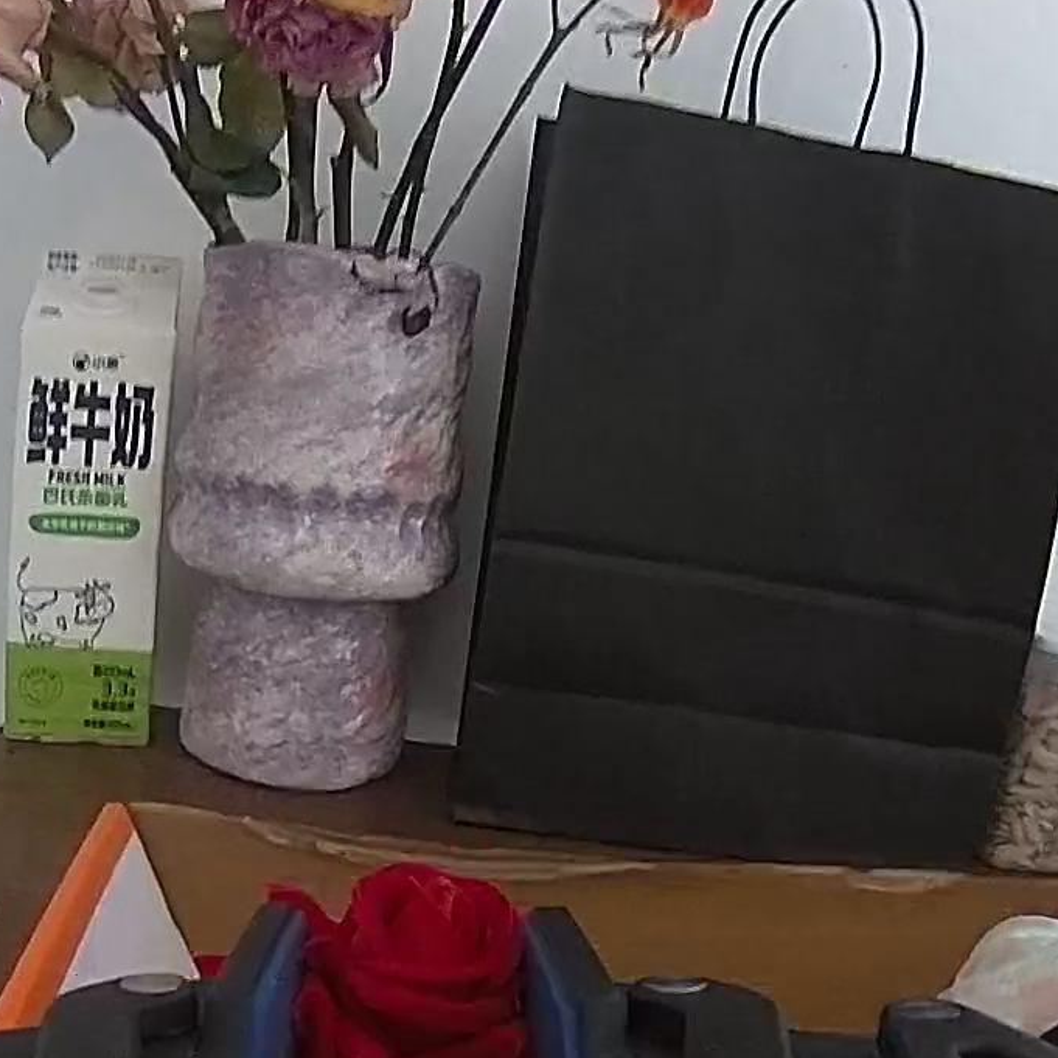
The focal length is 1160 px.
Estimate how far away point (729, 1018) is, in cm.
9.6
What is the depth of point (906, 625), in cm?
48.2
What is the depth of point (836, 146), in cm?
45.1
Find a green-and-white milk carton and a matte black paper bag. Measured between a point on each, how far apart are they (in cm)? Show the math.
Green-and-white milk carton: pixel (101, 313), depth ≈ 49.5 cm
Matte black paper bag: pixel (793, 382), depth ≈ 47.0 cm
Gap across the image ≈ 30.5 cm
Depth gap = 49.5 - 47.0 = 2.5 cm
Straight-line distance = sqrt(gap across the image^2 + depth gap^2) = sqrt(30.5^2 + 2.5^2) = 30.6 cm
